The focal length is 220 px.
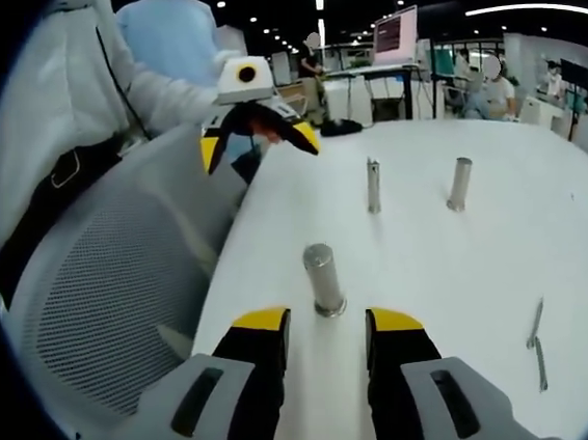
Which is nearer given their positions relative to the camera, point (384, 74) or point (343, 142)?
point (343, 142)

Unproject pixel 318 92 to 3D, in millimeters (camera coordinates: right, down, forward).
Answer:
(349, -2065, 3137)

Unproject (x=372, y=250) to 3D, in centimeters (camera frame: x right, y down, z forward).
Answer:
(7.7, 3.1, 20.7)

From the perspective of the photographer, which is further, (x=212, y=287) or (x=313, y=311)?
(x=212, y=287)

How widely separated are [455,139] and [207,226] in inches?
21.26

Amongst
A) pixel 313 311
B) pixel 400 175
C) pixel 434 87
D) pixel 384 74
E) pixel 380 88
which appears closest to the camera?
pixel 313 311

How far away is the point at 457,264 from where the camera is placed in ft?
0.531

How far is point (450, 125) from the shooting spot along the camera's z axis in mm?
473

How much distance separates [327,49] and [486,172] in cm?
543.4

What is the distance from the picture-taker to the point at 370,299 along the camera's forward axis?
16.6 cm

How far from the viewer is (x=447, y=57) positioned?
1046mm

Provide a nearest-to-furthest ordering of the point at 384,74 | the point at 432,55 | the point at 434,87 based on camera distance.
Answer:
the point at 384,74, the point at 432,55, the point at 434,87

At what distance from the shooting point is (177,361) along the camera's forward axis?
6.69 inches

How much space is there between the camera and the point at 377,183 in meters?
0.229

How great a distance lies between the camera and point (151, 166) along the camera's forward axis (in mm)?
245

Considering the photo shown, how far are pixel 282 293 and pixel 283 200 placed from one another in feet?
0.517

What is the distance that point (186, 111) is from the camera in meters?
0.321

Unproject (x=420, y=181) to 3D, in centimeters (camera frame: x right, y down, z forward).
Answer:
(18.5, -5.7, 28.3)

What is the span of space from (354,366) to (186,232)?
24.2 centimetres

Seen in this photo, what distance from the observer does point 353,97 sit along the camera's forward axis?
5.587 feet

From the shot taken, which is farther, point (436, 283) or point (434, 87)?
point (434, 87)

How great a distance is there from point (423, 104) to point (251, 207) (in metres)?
2.035

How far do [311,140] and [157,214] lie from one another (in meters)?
0.211
